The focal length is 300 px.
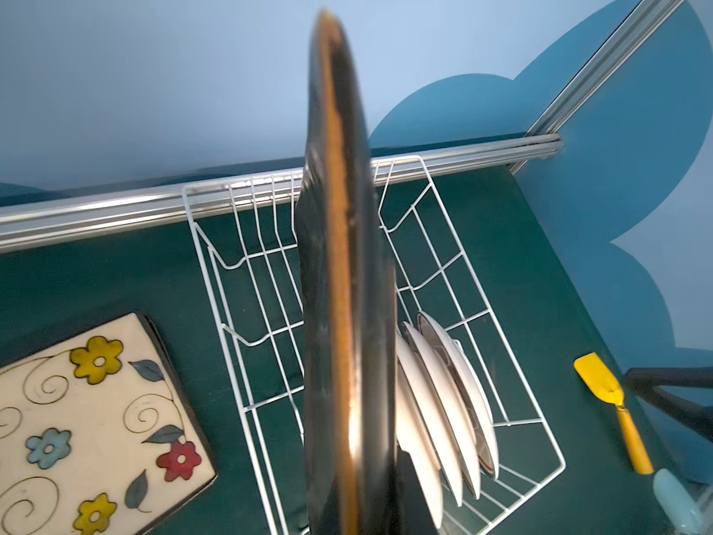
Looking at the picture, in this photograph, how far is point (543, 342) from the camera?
0.533m

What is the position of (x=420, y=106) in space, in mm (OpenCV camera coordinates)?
(100, -225, 476)

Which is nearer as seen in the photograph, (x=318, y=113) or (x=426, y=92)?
(x=318, y=113)

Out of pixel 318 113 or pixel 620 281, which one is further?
pixel 620 281

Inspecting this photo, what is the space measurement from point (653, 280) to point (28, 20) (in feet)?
2.807

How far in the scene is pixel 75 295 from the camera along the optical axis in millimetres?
382

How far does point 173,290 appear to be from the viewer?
1.344 feet

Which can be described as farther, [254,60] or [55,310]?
[55,310]

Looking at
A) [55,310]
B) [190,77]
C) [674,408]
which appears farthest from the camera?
[55,310]

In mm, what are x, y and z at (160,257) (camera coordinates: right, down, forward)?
(-265, -10, 422)

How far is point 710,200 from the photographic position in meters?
0.455

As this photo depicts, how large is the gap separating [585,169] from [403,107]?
1.352 feet

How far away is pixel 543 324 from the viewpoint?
0.549 meters

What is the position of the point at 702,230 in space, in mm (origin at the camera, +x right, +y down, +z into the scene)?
(562, -57, 466)

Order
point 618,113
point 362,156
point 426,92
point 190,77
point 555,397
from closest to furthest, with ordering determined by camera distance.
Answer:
point 362,156
point 190,77
point 426,92
point 555,397
point 618,113

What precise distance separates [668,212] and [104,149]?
2.680 feet

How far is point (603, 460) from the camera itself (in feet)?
1.533

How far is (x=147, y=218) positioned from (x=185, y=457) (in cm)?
26.3

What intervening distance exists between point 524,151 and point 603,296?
0.328 meters

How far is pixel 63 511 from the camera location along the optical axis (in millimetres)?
285

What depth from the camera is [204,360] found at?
385mm

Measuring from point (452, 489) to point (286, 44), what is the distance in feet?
1.379

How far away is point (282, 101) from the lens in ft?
1.243
